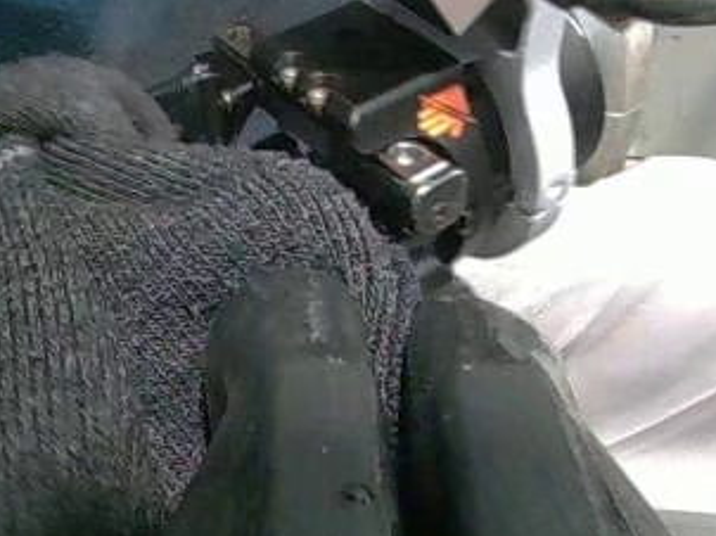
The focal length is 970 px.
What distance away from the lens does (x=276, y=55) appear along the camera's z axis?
0.564 ft

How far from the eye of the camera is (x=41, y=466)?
9.2 cm

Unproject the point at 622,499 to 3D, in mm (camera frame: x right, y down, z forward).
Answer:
(18, 16, 69)

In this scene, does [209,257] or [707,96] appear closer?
[209,257]

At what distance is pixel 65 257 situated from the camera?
0.363 feet

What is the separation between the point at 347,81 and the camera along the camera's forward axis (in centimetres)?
15.9

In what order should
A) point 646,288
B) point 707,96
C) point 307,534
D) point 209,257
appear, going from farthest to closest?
point 646,288 → point 707,96 → point 209,257 → point 307,534

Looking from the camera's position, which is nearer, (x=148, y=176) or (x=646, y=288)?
(x=148, y=176)

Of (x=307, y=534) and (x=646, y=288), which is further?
(x=646, y=288)

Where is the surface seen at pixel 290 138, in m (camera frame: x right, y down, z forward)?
(-0.013, -0.024, 0.181)

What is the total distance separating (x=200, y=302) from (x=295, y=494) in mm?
46

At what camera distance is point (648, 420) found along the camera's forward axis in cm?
50.3

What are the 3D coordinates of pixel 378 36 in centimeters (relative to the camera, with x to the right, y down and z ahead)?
(0.3, -4.1, 17.1)

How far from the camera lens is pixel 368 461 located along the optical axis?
0.215 ft

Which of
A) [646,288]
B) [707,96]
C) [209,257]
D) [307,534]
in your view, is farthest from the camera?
[646,288]

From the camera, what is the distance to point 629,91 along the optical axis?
0.212m

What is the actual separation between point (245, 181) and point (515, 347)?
4.8 cm

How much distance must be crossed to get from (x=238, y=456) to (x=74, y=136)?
0.246 feet

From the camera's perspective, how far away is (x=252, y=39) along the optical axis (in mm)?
182

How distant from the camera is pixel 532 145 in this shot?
172mm

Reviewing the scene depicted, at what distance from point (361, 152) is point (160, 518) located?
79 mm

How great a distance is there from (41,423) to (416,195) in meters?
0.078
